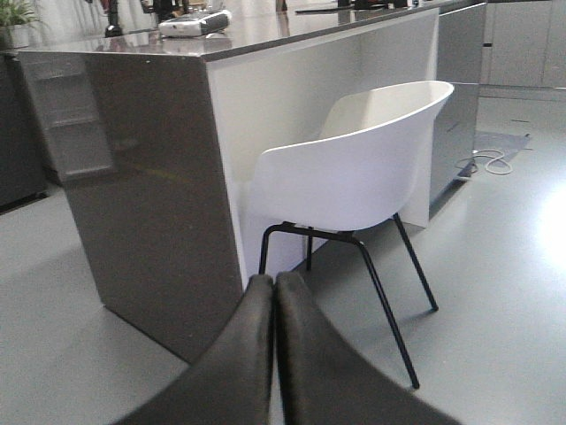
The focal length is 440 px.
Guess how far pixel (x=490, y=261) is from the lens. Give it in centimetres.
167.3 cm.

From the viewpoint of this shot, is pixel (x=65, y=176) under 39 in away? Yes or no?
No.

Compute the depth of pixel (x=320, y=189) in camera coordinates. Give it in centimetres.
102.1 cm.

